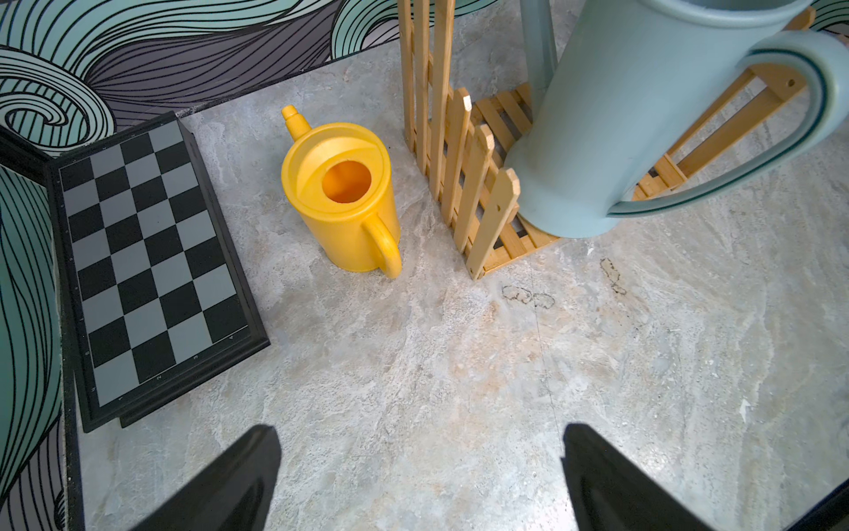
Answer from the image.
the yellow watering can near (337, 168) distance along gripper axis:
21.0 centimetres.
the chessboard near (160, 316) distance along gripper axis:
18.6 centimetres.
the yellow watering can near (337, 168) L/R:
Left.
the chessboard near (160, 316) lateral displacement:
26.0 centimetres to the left.
